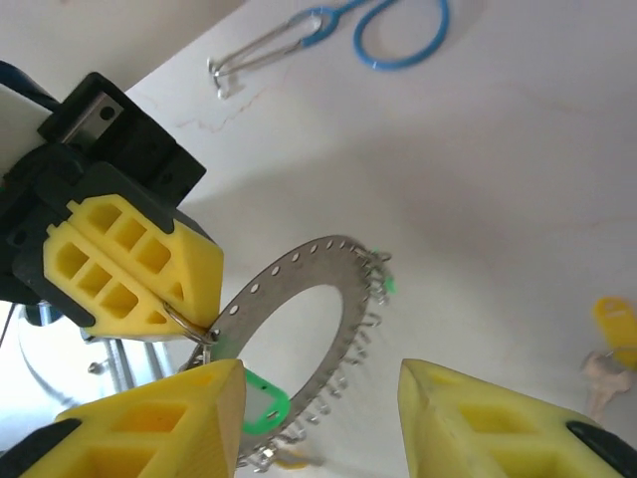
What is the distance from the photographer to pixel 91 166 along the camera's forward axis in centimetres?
14.9

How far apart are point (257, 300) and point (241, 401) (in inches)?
2.65

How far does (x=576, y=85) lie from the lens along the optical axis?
0.344 meters

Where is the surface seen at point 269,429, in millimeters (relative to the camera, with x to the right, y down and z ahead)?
(-21, 83, 170)

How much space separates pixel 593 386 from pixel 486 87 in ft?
0.894

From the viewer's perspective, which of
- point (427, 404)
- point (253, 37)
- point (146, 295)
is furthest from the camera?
point (253, 37)

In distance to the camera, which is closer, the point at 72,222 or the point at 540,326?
the point at 72,222

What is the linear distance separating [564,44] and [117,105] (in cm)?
39.7

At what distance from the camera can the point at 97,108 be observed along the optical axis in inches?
6.46

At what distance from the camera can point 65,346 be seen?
407 millimetres

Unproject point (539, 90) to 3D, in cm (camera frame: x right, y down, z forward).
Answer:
(20.4, -13.6, 35.4)

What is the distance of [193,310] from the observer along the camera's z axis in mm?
139

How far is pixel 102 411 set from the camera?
0.066 meters

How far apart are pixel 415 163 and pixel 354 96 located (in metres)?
0.117

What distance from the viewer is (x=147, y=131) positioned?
0.594 feet

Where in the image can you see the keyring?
(299,269)

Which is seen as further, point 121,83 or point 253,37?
point 121,83

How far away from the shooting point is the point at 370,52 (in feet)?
1.465
